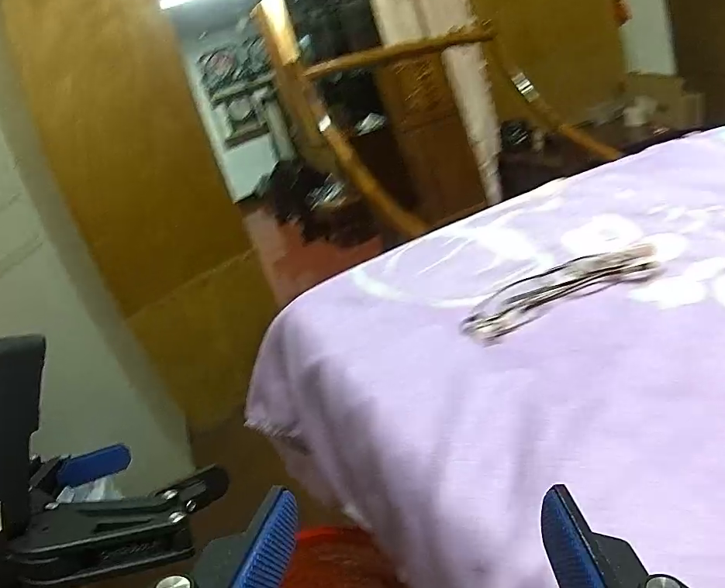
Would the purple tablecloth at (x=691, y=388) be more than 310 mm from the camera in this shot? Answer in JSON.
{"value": false}
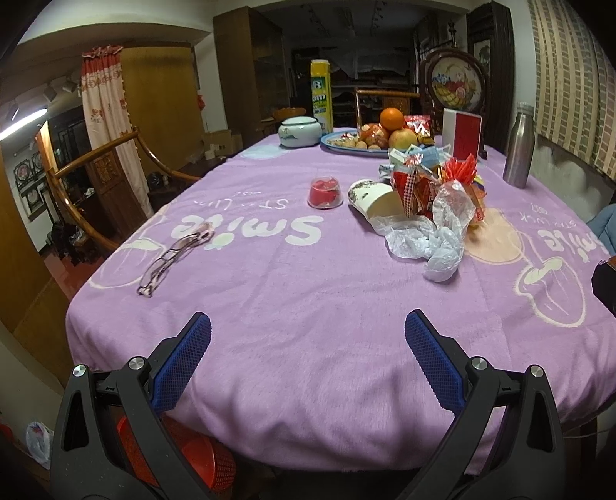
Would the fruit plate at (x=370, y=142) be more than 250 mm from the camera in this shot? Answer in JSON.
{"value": true}
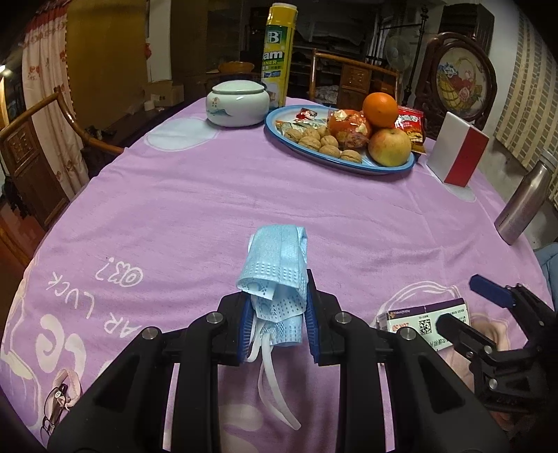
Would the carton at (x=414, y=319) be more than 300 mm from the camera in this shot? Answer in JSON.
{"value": false}
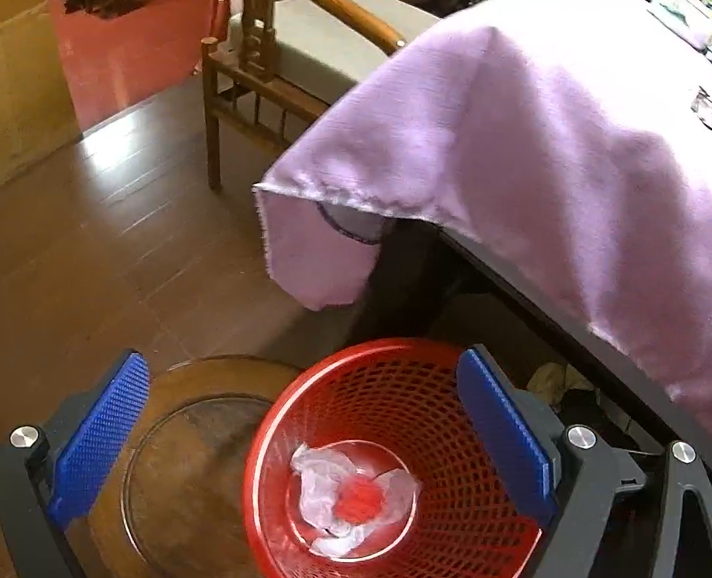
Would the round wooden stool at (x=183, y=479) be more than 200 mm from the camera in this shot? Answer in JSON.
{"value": true}
